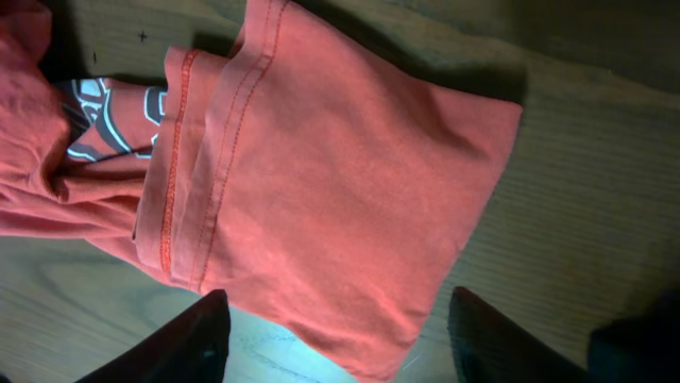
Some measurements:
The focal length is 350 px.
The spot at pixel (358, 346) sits 8.2 in from the camera.
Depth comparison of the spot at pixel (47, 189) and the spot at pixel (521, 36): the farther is the spot at pixel (47, 189).
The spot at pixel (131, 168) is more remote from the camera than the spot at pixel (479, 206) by 1.5 in.
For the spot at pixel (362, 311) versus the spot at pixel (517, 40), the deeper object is the spot at pixel (362, 311).
